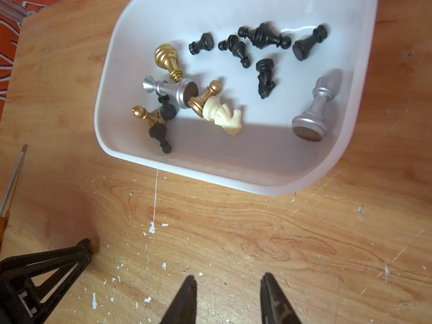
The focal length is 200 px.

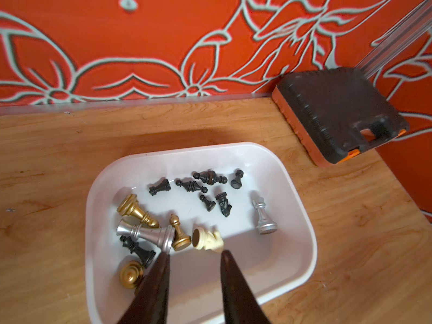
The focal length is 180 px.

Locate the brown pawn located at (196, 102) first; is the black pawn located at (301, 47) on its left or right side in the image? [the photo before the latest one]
Right
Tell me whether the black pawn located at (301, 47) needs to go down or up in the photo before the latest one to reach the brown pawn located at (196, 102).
Down
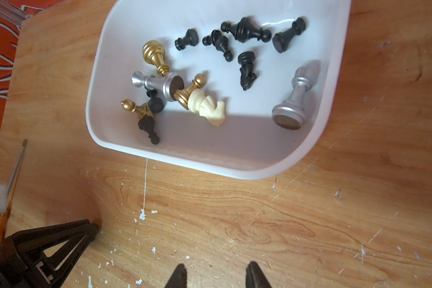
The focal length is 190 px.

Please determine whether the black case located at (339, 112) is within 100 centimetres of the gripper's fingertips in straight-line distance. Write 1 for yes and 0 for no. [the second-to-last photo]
1
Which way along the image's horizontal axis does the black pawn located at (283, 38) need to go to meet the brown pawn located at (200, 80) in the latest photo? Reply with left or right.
Left
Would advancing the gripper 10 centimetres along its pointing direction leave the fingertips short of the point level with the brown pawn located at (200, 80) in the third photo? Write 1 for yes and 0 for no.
1
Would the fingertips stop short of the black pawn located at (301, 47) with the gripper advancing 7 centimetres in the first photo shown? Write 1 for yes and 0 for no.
1
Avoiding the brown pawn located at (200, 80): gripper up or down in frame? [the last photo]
Down
